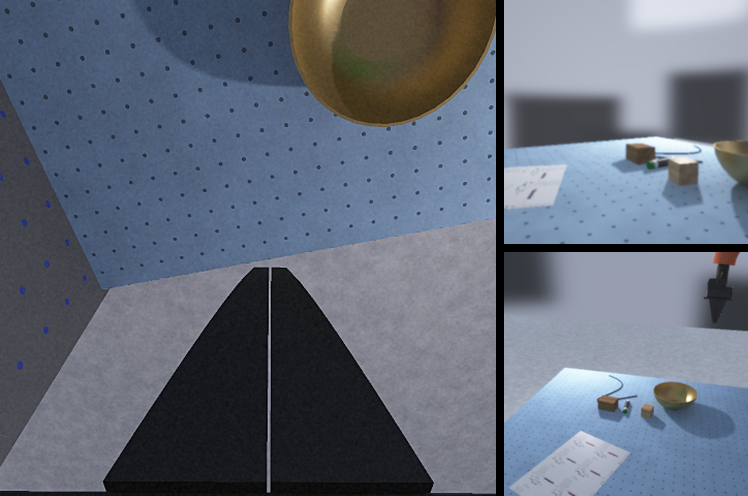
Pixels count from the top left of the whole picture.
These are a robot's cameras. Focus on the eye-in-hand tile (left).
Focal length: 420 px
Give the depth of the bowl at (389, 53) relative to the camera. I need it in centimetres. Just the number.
42.6

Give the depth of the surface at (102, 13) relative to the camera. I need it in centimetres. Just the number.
43.1

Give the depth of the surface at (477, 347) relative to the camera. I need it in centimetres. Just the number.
158.4

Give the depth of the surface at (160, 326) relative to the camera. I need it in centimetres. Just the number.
161.4

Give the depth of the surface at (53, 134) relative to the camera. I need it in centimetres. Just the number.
49.2

